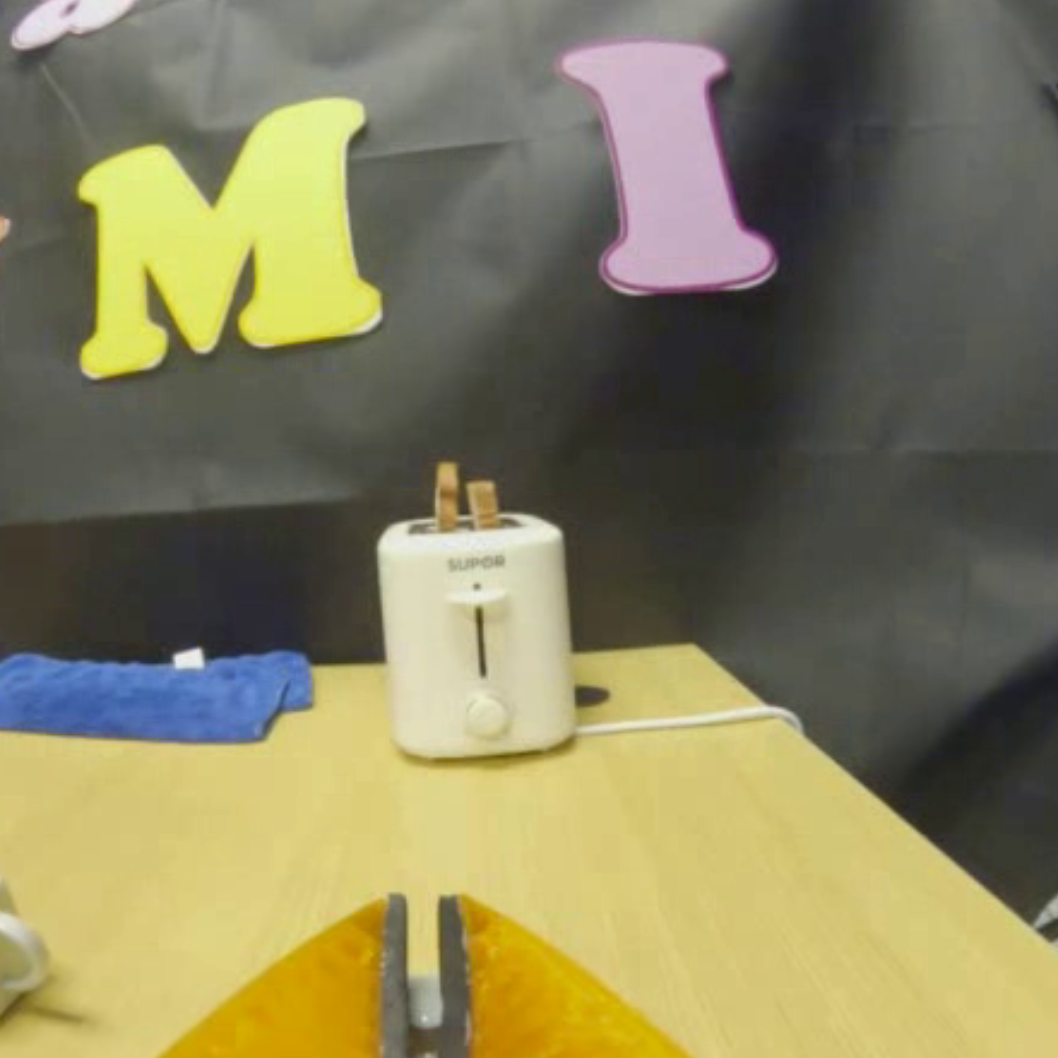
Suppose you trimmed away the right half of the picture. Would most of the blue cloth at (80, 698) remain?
yes

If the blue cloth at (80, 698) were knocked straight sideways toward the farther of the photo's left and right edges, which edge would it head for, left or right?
right

